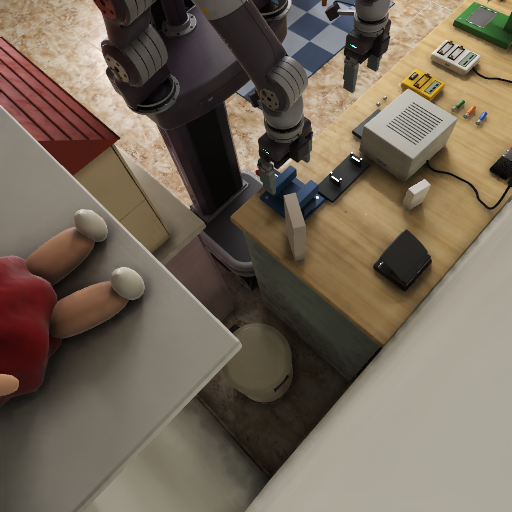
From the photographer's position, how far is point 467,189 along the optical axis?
3.670ft

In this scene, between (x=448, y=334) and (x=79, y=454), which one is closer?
(x=448, y=334)

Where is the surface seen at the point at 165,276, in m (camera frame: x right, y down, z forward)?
(-0.080, 0.018, 0.352)

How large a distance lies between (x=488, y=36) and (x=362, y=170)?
0.677 metres

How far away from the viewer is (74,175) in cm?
77.5

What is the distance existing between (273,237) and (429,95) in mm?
671

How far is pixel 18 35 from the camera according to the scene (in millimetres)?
2885

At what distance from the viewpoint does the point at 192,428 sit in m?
1.098

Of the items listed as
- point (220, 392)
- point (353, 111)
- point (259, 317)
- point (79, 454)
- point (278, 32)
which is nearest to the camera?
point (79, 454)

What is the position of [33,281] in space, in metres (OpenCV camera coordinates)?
(-0.174, 0.020, 0.313)

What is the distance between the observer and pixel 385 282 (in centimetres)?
103.3

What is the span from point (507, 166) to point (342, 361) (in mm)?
833

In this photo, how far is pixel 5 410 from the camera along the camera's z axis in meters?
0.318

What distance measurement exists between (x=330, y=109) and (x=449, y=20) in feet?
3.060

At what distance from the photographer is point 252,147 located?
224.3cm

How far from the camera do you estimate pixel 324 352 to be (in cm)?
162.0

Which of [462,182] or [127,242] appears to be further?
[462,182]

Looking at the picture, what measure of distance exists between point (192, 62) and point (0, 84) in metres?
0.406

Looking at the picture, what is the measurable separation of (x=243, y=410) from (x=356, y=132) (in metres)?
1.175

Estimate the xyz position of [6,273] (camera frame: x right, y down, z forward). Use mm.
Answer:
(-188, 13, 302)

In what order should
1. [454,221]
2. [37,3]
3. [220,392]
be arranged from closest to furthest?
[454,221] < [220,392] < [37,3]

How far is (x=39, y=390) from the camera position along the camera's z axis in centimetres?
32.2
